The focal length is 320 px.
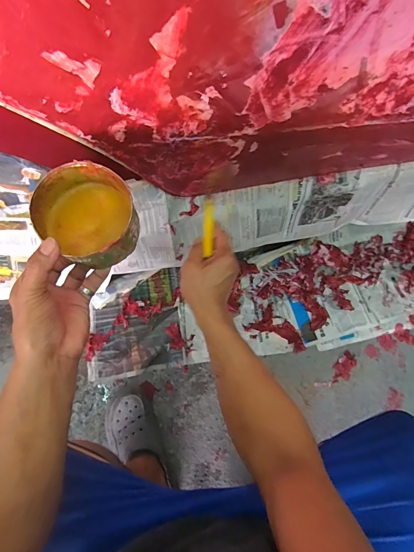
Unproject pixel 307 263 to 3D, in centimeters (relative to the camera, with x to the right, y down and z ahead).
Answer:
(28.4, -3.6, 89.7)

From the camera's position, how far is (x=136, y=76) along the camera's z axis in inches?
12.56

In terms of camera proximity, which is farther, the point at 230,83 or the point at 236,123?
the point at 236,123

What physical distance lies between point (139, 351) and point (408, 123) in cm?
72.3

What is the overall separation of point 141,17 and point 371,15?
0.224 meters

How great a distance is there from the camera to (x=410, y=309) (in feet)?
2.835

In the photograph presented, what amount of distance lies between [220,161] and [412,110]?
0.274m

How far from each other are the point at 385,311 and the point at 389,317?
0.74 inches

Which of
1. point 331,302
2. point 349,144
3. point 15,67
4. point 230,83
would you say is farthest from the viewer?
point 331,302

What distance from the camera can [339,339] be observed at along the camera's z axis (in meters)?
0.835

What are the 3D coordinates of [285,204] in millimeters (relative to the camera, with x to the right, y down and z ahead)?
(161, -146, 653)

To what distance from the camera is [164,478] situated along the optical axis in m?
0.684

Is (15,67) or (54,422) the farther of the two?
(54,422)

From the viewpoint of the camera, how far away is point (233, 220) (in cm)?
67.2

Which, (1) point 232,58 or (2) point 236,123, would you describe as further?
(2) point 236,123

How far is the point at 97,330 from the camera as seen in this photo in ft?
2.787

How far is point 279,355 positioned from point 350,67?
635 millimetres

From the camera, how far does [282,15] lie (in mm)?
296

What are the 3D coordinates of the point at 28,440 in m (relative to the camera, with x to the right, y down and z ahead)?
(-0.171, 0.157, 0.304)

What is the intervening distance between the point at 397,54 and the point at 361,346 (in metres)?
0.669

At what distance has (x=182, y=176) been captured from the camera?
19.23 inches

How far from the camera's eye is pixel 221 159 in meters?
0.464

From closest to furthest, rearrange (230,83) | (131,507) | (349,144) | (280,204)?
(230,83) < (131,507) < (349,144) < (280,204)
